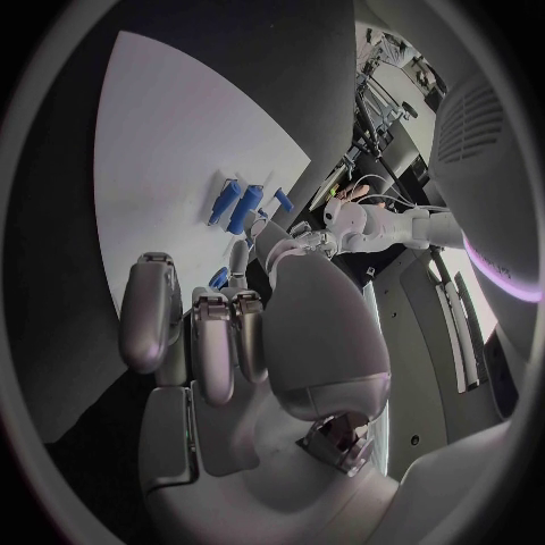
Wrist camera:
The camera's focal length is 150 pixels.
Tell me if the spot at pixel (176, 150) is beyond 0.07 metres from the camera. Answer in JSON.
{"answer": true}
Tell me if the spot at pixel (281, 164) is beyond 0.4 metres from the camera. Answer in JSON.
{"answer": false}
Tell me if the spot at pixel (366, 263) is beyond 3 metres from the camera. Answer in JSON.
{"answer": false}
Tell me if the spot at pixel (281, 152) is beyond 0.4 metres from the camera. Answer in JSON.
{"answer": false}
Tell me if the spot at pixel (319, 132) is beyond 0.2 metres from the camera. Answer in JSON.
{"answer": true}
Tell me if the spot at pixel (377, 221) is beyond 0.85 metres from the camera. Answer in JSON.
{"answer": false}
